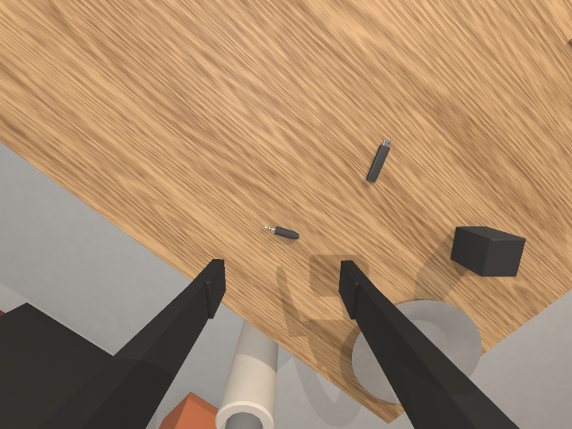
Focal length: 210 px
**Question:** Which sits closer to the camera, the plate at pixel [438, 329] or the spot at [372, 133], in this frame?
**Answer:** The spot at [372, 133].

**Question:** What's the camera depth reading for the spot at [235, 210], in inches?
**Answer:** 10.1 inches.

**Question:** Work out how far the plug at pixel [284, 232] is from the camera's viewpoint. Give it in inches.
**Answer:** 9.9 inches.

**Question:** How far back from the lens is the block at pixel [487, 251], in inches?
**Answer:** 8.5 inches.

**Question:** What's the z-distance of the spot at [295, 291] from the camera, in inches?
**Answer:** 11.0 inches.

**Question:** Find the real distance, not the image one, between the plug at pixel [284, 232] and the plate at pixel [438, 329]. Give it in inches.
**Answer:** 10.1 inches.

**Question:** Estimate the camera's range to the spot at [284, 173]. Give it in inches.
**Answer:** 9.6 inches.

**Question:** Compute the depth of the spot at [134, 2] in camera coordinates. Give it in inches.
**Answer:** 8.2 inches.

